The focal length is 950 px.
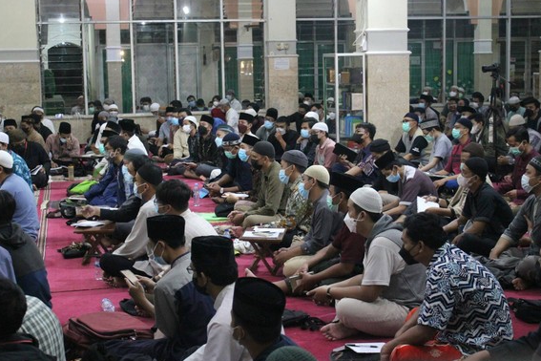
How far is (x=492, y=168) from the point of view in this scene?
12.6 m

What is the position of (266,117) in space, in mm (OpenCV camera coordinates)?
(-64, -1047, 15961)

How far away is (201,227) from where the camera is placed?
259 inches

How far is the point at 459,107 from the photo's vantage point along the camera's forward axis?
16.2 metres

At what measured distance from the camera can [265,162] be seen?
9616 millimetres

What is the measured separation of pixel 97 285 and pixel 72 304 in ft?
2.09

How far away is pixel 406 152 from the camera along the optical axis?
14.5m

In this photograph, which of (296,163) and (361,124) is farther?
(361,124)

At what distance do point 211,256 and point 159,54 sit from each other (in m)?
17.7

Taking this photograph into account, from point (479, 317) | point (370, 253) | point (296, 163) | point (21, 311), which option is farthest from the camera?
point (296, 163)

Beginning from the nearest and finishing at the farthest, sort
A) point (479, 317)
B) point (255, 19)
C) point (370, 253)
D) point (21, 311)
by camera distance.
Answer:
point (21, 311) < point (479, 317) < point (370, 253) < point (255, 19)

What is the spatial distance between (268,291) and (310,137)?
9.54 metres

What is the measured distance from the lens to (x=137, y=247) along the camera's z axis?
299 inches

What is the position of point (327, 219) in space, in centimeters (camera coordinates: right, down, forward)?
(46, 31, 766)

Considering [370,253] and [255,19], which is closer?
[370,253]

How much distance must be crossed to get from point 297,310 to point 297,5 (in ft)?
53.3

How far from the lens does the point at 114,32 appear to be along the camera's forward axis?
21.7 meters

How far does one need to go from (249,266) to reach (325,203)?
3.79ft

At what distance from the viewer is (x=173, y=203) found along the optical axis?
261 inches

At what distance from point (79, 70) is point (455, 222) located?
47.0 ft

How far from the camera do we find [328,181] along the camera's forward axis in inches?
318

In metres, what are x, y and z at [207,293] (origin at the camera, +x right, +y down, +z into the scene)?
(-0.32, 0.57, 4.84)

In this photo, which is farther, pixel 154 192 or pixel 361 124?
pixel 361 124
